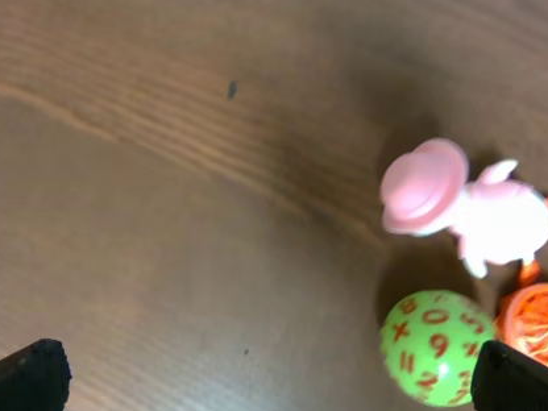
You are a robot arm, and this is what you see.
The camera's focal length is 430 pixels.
<question>What's the camera depth reading for the surface at (8, 328)?</question>
<answer>0.298 m</answer>
<question>What's the camera depth reading for the surface at (169, 347)?</question>
<answer>0.293 m</answer>
<question>What's the camera depth reading for the surface at (531, 157)?</question>
<answer>0.319 m</answer>
<question>What's the camera depth reading for the surface at (13, 299)?</question>
<answer>0.303 m</answer>
<question>What's the camera depth reading for the surface at (144, 339)?</question>
<answer>0.295 m</answer>
<question>What's the camera depth reading for the surface at (88, 53)?</question>
<answer>0.351 m</answer>
<question>Is the separation between the surface at (236, 261) and the camera under 0.5 m?</question>
<answer>yes</answer>
<question>Work out how far the surface at (531, 157) is from the surface at (144, 339).</question>
<answer>0.310 m</answer>
